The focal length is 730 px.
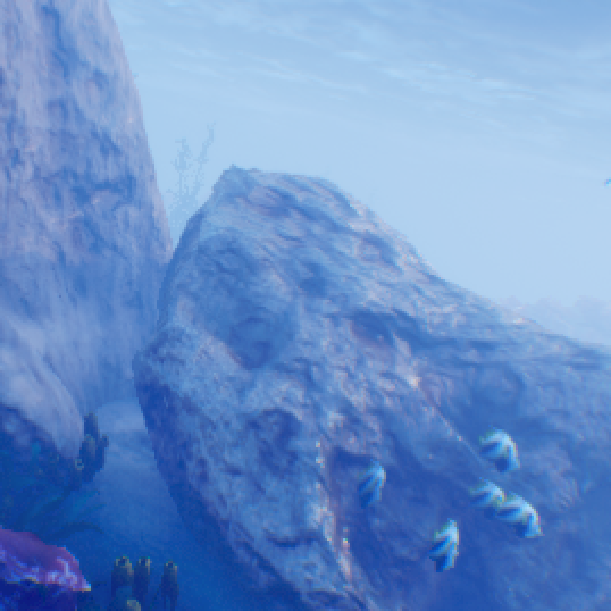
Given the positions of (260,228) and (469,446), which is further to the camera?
(260,228)

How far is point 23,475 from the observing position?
725 centimetres

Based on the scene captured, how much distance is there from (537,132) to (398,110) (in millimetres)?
8379

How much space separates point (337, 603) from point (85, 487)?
2.98 m

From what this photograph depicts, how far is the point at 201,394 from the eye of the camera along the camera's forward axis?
338 inches

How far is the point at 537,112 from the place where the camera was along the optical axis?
3968 centimetres

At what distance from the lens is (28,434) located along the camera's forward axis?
784 centimetres

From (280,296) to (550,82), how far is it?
26523 millimetres

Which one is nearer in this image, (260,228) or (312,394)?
(312,394)

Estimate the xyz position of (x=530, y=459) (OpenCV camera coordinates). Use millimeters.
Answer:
(2574, 1846, 9838)

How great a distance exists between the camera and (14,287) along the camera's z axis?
980 centimetres

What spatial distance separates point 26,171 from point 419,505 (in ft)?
23.1

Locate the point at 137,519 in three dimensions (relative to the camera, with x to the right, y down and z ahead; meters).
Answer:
(-1.91, 2.36, 7.98)

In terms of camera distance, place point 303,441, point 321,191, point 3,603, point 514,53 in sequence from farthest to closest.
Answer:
point 514,53
point 321,191
point 303,441
point 3,603

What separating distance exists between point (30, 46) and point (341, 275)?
5867 millimetres

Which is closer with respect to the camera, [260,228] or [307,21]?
[260,228]

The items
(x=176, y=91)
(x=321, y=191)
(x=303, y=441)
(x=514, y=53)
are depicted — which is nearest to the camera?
(x=303, y=441)

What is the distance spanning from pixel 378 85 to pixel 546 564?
3604 centimetres

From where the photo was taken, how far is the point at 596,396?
10.5m

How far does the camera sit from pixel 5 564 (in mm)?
5788

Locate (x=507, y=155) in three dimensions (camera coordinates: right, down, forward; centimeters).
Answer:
(1414, -1129, 5811)

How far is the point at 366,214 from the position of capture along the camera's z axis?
12.8m

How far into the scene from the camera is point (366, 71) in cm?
3898
